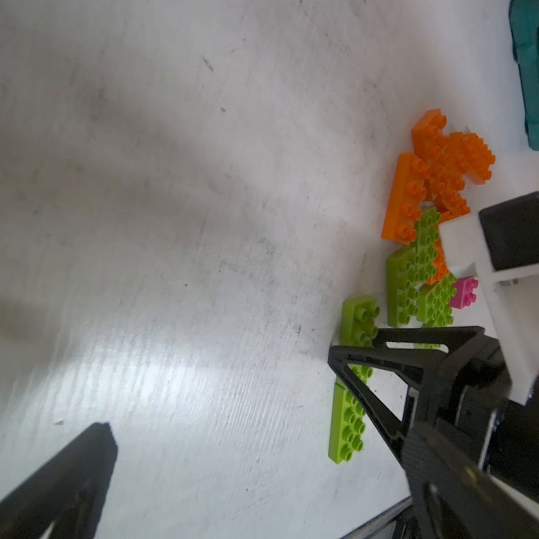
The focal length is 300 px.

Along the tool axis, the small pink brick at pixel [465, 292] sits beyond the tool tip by 0.223 m.
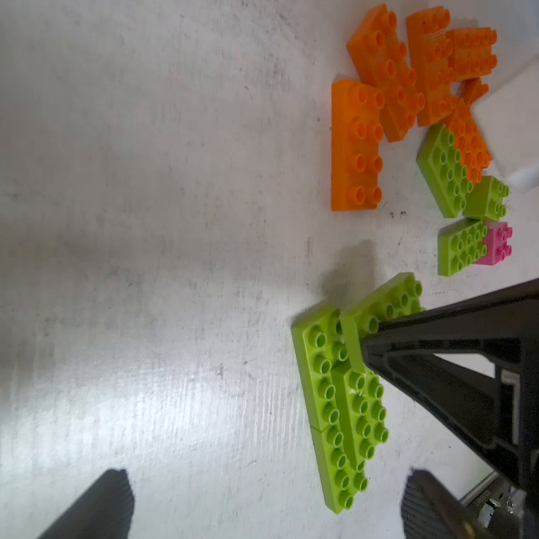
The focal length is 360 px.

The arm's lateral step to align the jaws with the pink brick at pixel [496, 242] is 0.203 m to the right.
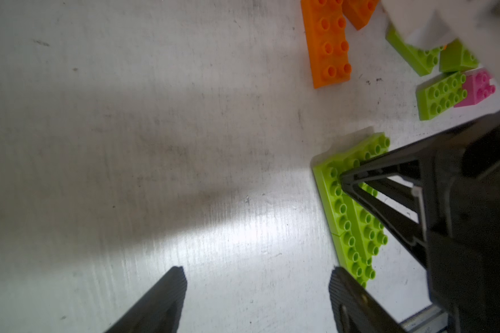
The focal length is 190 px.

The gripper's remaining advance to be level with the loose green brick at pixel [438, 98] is 0.142 m.
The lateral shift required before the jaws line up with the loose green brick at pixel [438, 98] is 0.186 m to the right.
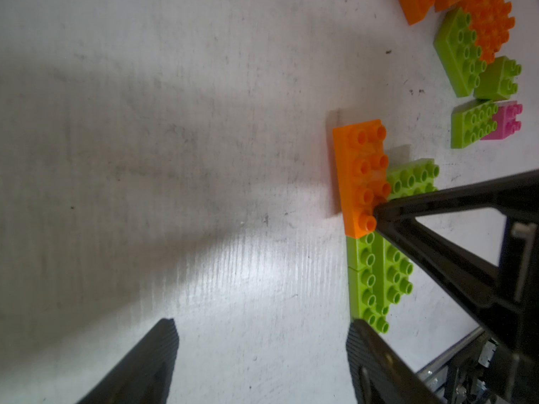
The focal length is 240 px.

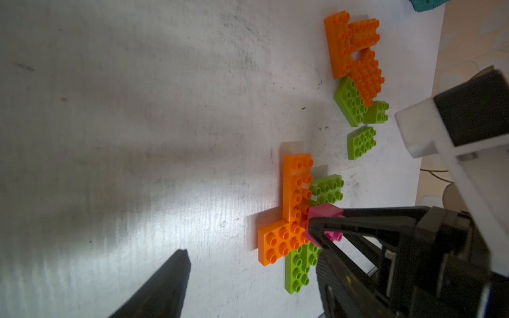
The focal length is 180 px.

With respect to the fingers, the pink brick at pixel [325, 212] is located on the right.
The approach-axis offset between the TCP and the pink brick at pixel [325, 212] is 0.071 m.
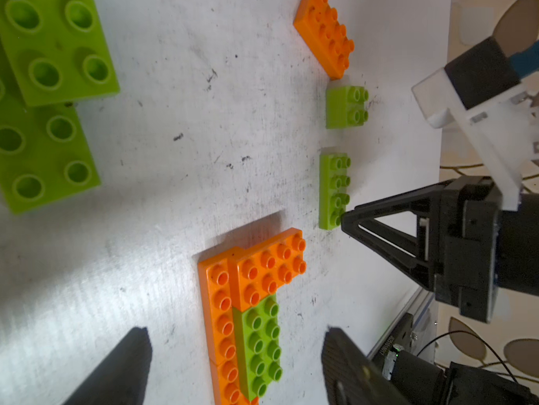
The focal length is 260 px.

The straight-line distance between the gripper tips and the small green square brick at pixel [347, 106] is 0.191 m.
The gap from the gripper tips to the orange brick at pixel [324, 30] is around 0.200 m.
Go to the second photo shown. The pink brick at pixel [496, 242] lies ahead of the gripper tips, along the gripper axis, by 0.236 m.
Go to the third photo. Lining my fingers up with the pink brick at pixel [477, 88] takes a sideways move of 0.244 m to the right.
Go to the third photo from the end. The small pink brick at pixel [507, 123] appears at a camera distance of 0.241 m.
